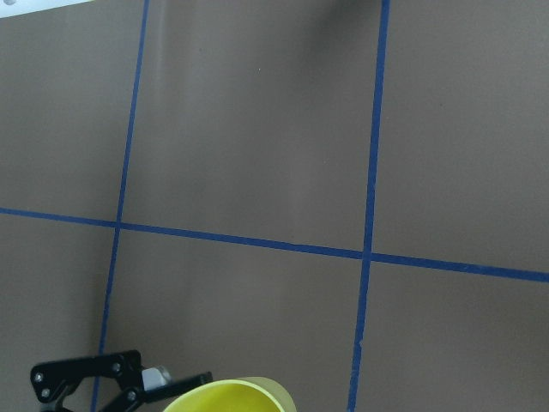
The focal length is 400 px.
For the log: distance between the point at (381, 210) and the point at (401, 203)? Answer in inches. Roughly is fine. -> Best guess: 1 inch.
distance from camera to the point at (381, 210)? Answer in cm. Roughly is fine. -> 48 centimetres from the camera.
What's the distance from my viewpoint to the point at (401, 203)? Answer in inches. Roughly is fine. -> Close to 19 inches.
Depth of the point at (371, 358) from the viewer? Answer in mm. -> 468 millimetres or so.
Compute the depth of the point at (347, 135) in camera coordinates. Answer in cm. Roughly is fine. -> I'd estimate 51 centimetres.
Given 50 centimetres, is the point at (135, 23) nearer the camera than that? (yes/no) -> no
